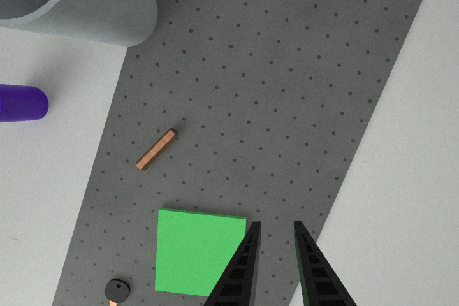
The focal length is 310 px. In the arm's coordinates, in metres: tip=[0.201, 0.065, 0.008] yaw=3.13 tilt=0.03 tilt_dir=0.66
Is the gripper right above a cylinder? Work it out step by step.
Cylinder: at (21, 103)
Where the gripper would land: (279, 180)
Gap right in the picture ≈ -0.190 m
Gap up in the picture ≈ 0.067 m
Picture right, in the arm's axes = (cos(yaw), sin(yaw)) = (cos(3.13), sin(3.13)) = (-1.000, 0.012)
Picture up, in the arm's axes = (-sin(yaw), cos(yaw)) = (-0.012, -1.000)
Move = gap right · picture right + gap up · picture up = -0.190 · (-1.000, 0.012) + 0.067 · (-0.012, -1.000) = (0.189, -0.069) m
New position = tip + move = (0.201, 0.065) + (0.189, -0.069) = (0.390, -0.004) m
Distance to move = √(0.189² + (-0.069)²) = 0.201 m
Lined up (within 0.02 m)? 0.201 ≥ 0.02, so no
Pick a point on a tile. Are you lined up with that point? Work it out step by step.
Tile: at (194, 249)
Where the gripper would land: (279, 180)
Gap right in the picture ≈ -0.073 m
Gap up in the picture ≈ -0.059 m
Picture right, in the arm's axes = (cos(yaw), sin(yaw)) = (cos(3.13), sin(3.13)) = (-1.000, 0.012)
Picture up, in the arm's axes = (-sin(yaw), cos(yaw)) = (-0.012, -1.000)
Move = gap right · picture right + gap up · picture up = -0.073 · (-1.000, 0.012) + (-0.059) · (-0.012, -1.000) = (0.074, 0.058) m
New position = tip + move = (0.201, 0.065) + (0.074, 0.058) = (0.275, 0.123) m
Distance to move = √(0.074² + 0.058²) = 0.094 m
Lined up (within 0.02 m)? 0.094 ≥ 0.02, so no
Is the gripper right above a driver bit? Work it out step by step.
Driver bit: at (157, 149)
Where the gripper would land: (279, 180)
Gap right in the picture ≈ -0.097 m
Gap up in the picture ≈ 0.029 m
Picture right, in the arm's axes = (cos(yaw), sin(yaw)) = (cos(3.13), sin(3.13)) = (-1.000, 0.012)
Picture up, in the arm's axes = (-sin(yaw), cos(yaw)) = (-0.012, -1.000)
Move = gap right · picture right + gap up · picture up = -0.097 · (-1.000, 0.012) + 0.029 · (-0.012, -1.000) = (0.097, -0.030) m
New position = tip + move = (0.201, 0.065) + (0.097, -0.030) = (0.298, 0.035) m
Distance to move = √(0.097² + (-0.030)²) = 0.102 m
Lined up (within 0.02 m)? 0.102 ≥ 0.02, so no
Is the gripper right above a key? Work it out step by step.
Key: at (116, 291)
Where the gripper would land: (279, 180)
Gap right in the picture ≈ -0.147 m
Gap up in the picture ≈ -0.100 m
Picture right, in the arm's axes = (cos(yaw), sin(yaw)) = (cos(3.13), sin(3.13)) = (-1.000, 0.012)
Picture up, in the arm's axes = (-sin(yaw), cos(yaw)) = (-0.012, -1.000)
Move = gap right · picture right + gap up · picture up = -0.147 · (-1.000, 0.012) + (-0.100) · (-0.012, -1.000) = (0.148, 0.098) m
New position = tip + move = (0.201, 0.065) + (0.148, 0.098) = (0.349, 0.163) m
Distance to move = √(0.148² + 0.098²) = 0.178 m
Lined up (within 0.02 m)? 0.178 ≥ 0.02, so no
